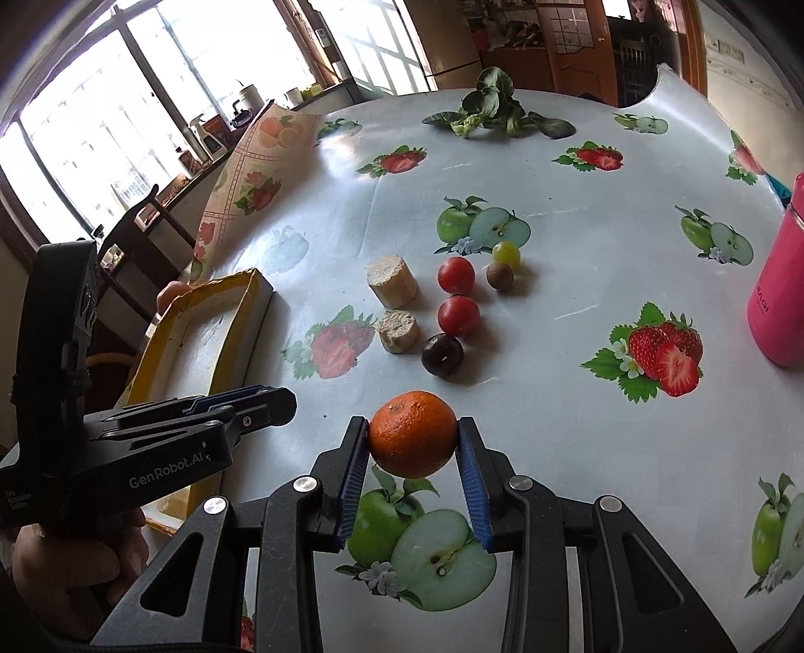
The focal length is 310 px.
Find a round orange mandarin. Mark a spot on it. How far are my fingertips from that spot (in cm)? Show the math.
Where the fingertips would meet: pixel (412, 430), depth ≈ 12.9 cm
Round orange mandarin: pixel (413, 433), depth ≈ 10.2 cm
Forward = object depth - fingertip depth = 10.2 - 12.9 = -2.7 cm
Right of the fingertips ≈ 0.0 cm
Down from the fingertips ≈ -0.7 cm
Straight-line distance = √(forward² + right² + down²) = √((-2.7)² + 0.0² + (-0.7)²) = 2.8 cm
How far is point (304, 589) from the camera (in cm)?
4.2
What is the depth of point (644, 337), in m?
0.165
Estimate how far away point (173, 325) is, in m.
0.350
